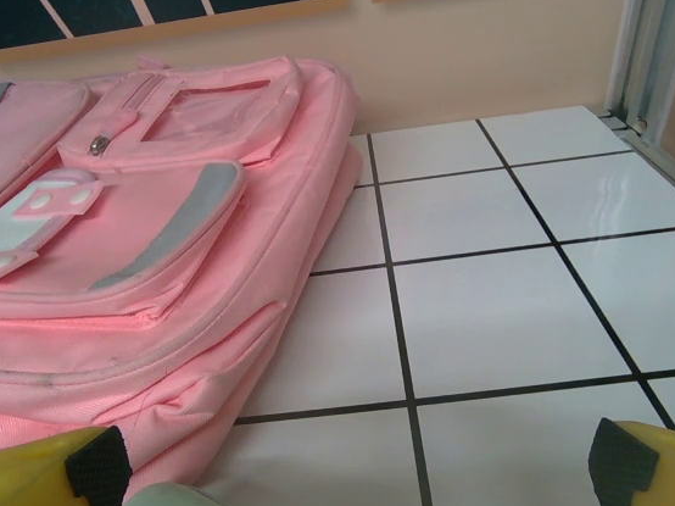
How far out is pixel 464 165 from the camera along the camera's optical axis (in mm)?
378

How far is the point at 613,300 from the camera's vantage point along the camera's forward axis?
0.793 ft

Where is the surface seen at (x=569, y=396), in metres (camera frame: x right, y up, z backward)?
(0.100, -0.062, -0.201)

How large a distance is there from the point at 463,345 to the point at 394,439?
0.201 ft

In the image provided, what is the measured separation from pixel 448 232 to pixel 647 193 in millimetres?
136

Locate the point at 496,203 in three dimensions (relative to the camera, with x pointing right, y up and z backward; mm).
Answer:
(109, 34, -329)

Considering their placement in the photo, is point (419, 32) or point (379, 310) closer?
point (379, 310)

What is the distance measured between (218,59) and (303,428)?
356mm

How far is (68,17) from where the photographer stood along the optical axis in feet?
1.390

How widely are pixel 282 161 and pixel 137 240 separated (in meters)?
0.093

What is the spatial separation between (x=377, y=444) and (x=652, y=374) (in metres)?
0.124

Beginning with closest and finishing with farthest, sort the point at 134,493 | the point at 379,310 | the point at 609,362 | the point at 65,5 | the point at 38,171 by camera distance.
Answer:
1. the point at 134,493
2. the point at 609,362
3. the point at 379,310
4. the point at 38,171
5. the point at 65,5

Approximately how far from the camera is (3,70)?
44.6 centimetres

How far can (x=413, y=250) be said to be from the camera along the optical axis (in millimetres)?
300

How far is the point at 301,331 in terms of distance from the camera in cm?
25.7

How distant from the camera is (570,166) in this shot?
35.4 centimetres

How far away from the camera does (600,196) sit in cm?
31.7

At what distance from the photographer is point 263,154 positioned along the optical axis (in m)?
0.285

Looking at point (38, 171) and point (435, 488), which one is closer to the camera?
point (435, 488)

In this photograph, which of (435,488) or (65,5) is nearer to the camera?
(435,488)

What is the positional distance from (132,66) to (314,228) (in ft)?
0.966

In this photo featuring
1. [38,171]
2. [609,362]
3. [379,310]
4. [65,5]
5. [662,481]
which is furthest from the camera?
[65,5]

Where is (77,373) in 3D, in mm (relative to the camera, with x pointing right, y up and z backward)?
(-95, -44, -175)
